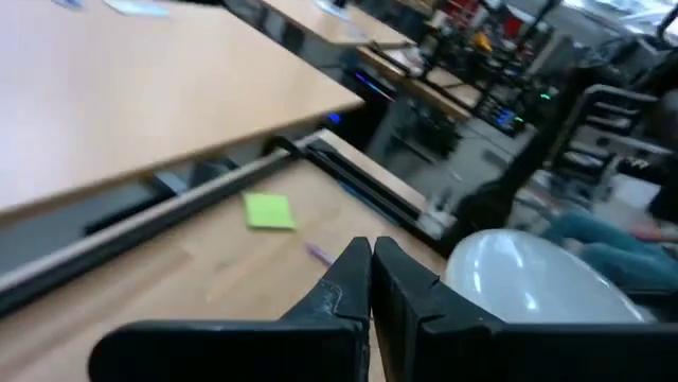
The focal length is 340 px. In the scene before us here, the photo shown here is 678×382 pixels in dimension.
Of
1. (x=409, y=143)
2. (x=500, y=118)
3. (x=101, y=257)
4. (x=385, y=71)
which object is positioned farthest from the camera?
(x=409, y=143)

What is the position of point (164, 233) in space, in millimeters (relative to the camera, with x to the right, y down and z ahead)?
(-235, 53, 455)

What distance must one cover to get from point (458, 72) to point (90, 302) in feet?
8.070

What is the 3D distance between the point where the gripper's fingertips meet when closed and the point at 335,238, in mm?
492

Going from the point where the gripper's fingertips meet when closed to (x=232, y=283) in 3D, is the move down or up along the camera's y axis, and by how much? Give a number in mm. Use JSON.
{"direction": "down", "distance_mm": 97}

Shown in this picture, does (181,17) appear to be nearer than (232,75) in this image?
No

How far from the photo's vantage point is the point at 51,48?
2.262ft

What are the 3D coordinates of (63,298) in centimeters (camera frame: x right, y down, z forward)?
(-28.3, 10.6, 34.5)

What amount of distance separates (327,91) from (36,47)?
0.763 metres

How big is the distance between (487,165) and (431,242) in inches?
124.85

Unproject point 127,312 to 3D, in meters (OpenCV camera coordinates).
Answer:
(-0.228, 0.126, 0.362)

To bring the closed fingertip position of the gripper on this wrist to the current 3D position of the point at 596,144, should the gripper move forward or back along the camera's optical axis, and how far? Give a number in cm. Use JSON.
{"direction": "forward", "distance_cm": 10.3}

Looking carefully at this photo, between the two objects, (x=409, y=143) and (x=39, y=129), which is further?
(x=409, y=143)

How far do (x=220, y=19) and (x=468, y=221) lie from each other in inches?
46.95

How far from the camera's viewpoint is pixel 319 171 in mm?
738

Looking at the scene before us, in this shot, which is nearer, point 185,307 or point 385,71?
point 185,307

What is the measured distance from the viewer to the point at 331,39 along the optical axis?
1.850 meters

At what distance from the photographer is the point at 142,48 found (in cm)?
85.6

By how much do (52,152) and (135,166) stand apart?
106mm

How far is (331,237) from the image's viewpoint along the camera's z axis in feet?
1.949

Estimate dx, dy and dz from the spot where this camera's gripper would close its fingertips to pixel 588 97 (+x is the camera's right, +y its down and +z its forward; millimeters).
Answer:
(142, -78, 99)

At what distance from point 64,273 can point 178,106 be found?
466 mm

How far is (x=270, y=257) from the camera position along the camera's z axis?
1.650ft

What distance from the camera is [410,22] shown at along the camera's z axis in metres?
3.562

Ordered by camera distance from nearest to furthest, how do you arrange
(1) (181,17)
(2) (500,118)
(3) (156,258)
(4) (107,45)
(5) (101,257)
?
(5) (101,257) → (3) (156,258) → (4) (107,45) → (1) (181,17) → (2) (500,118)

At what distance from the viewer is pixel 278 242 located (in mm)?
531

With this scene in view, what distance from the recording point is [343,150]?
84.4 cm
